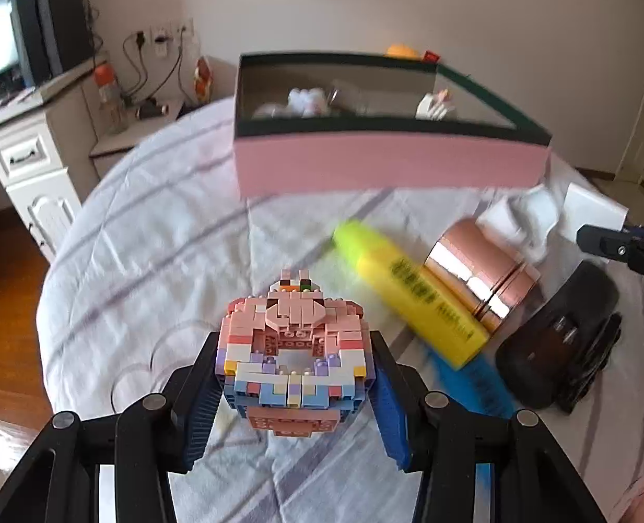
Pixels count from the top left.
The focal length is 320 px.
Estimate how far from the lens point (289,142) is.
Somewhere near 19.6 centimetres.
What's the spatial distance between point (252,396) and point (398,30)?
roughly 149.0 centimetres
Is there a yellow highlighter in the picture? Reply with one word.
Yes
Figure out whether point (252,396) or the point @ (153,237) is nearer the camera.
Point (252,396) is closest.
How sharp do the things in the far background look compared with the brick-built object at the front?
The background looks a little softer, while the brick-built object at the front is fairly clear.
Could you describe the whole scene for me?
A black gripper with blue pads holds a colourful object made of small toy bricks above a surface covered in wrinkled white cloth with grey stripes. Around it lie a yellow highlighter, a shiny copper-coloured cylinder, a black object and an open pink box with dark green edges. Behind are a white cabinet, some cables plugged into the wall and a patch of wooden floor.
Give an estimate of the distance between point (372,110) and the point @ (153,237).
About 27.9 centimetres, straight-line.
